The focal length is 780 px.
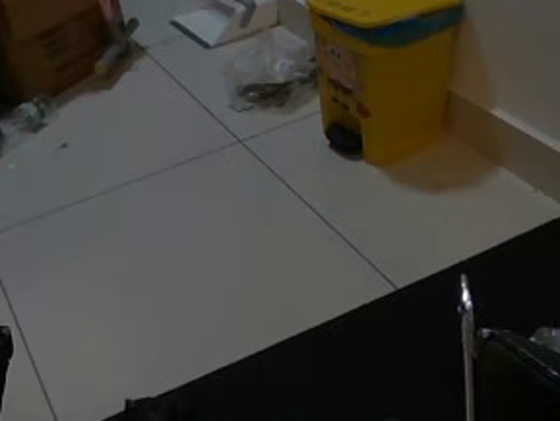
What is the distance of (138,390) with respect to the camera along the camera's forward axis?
1.037 metres

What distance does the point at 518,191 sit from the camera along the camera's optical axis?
132.9 centimetres

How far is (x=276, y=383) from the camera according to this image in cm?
102.5

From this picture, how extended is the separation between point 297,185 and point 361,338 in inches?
15.45

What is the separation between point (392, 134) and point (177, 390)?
2.045ft

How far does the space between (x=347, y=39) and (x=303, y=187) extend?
0.260 m

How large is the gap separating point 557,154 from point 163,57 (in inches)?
38.18

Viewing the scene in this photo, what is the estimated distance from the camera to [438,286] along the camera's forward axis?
1149 millimetres

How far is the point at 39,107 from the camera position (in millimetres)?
1651

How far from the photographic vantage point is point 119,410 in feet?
3.322

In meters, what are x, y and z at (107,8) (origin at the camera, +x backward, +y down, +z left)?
(-1.754, -0.457, 0.391)

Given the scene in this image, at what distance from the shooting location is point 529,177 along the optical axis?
133.1 cm

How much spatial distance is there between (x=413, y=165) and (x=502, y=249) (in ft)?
0.874

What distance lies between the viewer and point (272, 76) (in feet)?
5.212

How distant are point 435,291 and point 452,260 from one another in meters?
0.083

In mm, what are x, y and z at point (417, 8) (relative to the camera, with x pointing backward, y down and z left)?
(-1283, -318, -217)

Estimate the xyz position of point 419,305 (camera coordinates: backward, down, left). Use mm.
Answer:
(-1123, 137, -198)

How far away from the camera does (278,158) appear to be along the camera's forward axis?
4.811 feet
